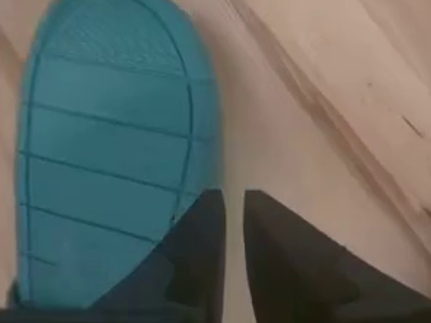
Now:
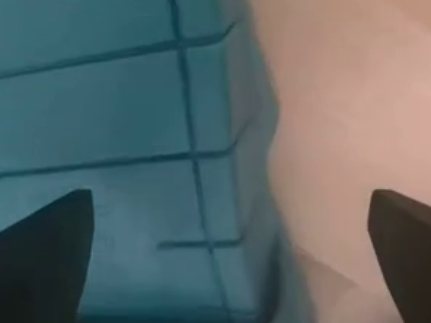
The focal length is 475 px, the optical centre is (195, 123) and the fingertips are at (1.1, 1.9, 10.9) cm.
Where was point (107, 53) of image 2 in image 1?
[142, 180]
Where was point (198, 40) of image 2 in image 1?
[189, 193]
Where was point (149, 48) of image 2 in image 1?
[163, 187]
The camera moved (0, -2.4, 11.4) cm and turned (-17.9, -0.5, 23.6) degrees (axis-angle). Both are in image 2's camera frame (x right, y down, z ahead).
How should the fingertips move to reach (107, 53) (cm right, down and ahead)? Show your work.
In image 1: (142, 180)
Lens distortion: too large to triangulate
Estimated depth: about 11.2 cm
Right of the camera = (x - centre x) * depth / focal length = (107 - 195) * 11.2 / 475 = -2.1 cm
Down from the camera = (y - centre y) * depth / focal length = (53 - 123) * 11.2 / 475 = -1.7 cm
From the fingertips = (right, down, depth) - fingertips = (-2.1, -1.7, 11.2) - (1.1, 1.9, 10.9) = (-3.2, -3.6, 0.3) cm
Between the fingers? no
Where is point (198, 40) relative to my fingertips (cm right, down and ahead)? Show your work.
In image 1: (189, 193)
Lens distortion: small
Corrected for the turn = (189, 193) rotated by (17.9, 0.5, -23.6) degrees = (191, 43)
Parallax in x = 191 - 198 = -7 px, too small to triangulate
Estimated depth: about 11.0 cm
Right of the camera = (x - centre x) * depth / focal length = (198 - 195) * 11.0 / 475 = 0.1 cm
Down from the camera = (y - centre y) * depth / focal length = (40 - 123) * 11.0 / 475 = -1.9 cm
From the fingertips = (right, down, depth) - fingertips = (0.1, -1.9, 11.0) - (1.1, 1.9, 10.9) = (-1.0, -3.8, 0.1) cm
Between the fingers? no
